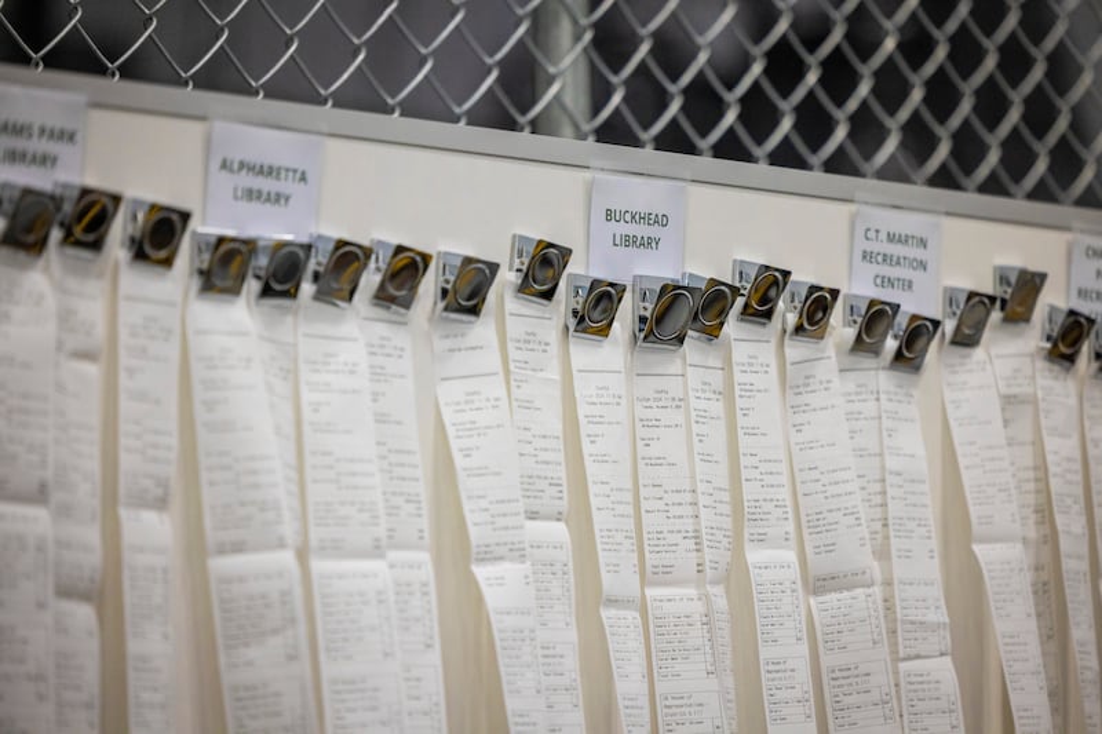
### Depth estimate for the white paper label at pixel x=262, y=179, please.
6.5 ft

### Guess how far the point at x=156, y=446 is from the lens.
6.2 ft

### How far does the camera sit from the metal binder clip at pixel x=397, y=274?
6.6 ft

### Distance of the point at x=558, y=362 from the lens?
6.9 ft

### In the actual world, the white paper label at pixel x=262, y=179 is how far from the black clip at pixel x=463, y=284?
0.8 ft

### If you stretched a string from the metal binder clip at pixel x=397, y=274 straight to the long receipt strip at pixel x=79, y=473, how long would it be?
1.4 ft

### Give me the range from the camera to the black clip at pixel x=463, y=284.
6.7 ft

